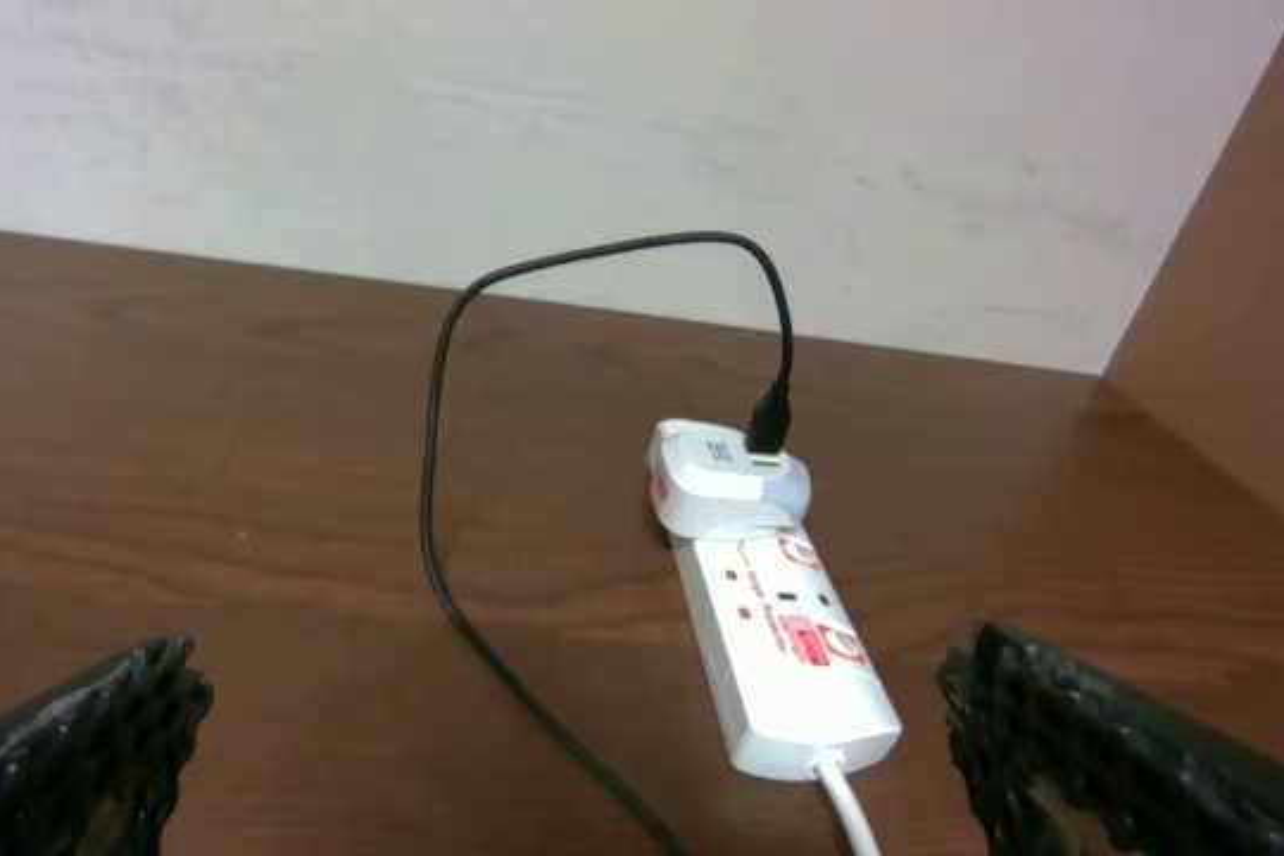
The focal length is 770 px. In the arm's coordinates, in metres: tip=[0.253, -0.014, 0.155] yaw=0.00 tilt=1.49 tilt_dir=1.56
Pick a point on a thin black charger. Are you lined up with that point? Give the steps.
Thin black charger: at (429, 464)
Spot straight below the gripper: below the image
Gap right in the image ≈ -0.049 m
Gap up in the image ≈ 0.267 m
Image right, in the arm's axes = (cos(yaw), sin(yaw)) = (cos(0.00), sin(0.00)) = (1.000, 0.000)
Image up, in the arm's axes = (-sin(yaw), cos(yaw)) = (0.000, 1.000)
Move = gap right · image right + gap up · image up = -0.049 · (1.000, 0.000) + 0.267 · (0.000, 1.000) = (-0.049, 0.267) m
New position = tip + move = (0.253, -0.014) + (-0.049, 0.267) = (0.204, 0.253) m
Length of the move = √((-0.049)² + 0.267²) = 0.271 m
Lined up (within 0.02 m)? 0.271 ≥ 0.02, so no
